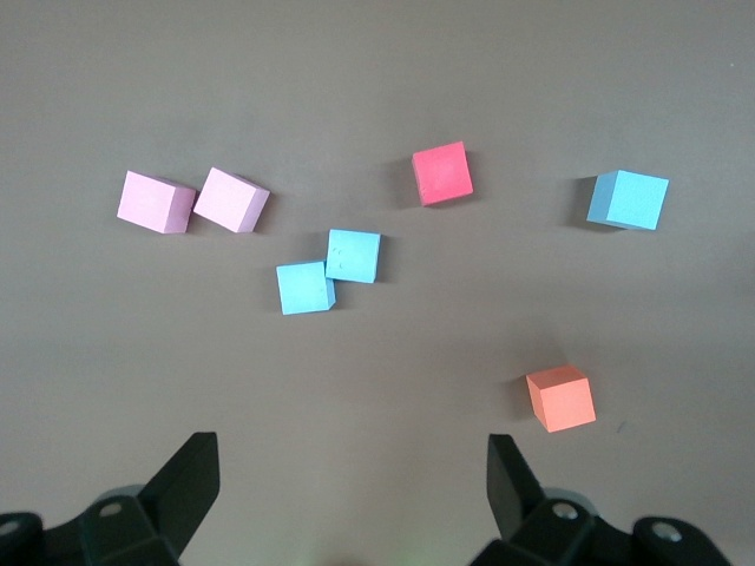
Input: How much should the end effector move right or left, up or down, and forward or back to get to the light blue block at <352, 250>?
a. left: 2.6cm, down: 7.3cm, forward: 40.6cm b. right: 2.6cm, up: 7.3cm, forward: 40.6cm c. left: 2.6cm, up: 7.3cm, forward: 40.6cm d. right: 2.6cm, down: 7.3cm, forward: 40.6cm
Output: c
